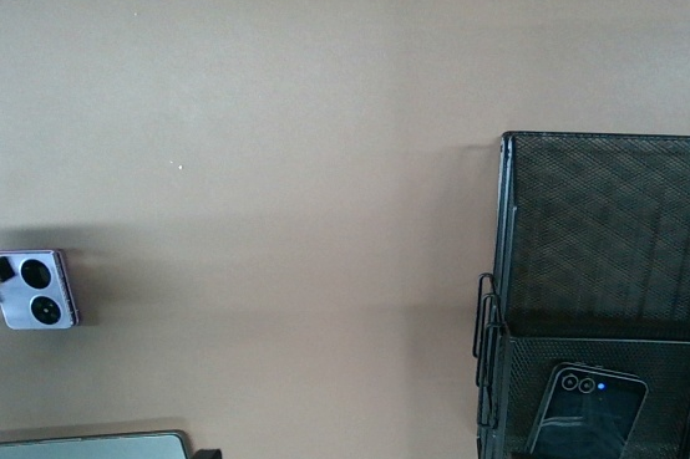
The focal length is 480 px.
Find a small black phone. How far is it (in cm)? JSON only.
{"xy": [588, 418], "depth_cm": 36.8}
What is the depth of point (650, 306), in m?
0.477
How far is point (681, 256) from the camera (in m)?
0.460
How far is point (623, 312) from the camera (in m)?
0.481
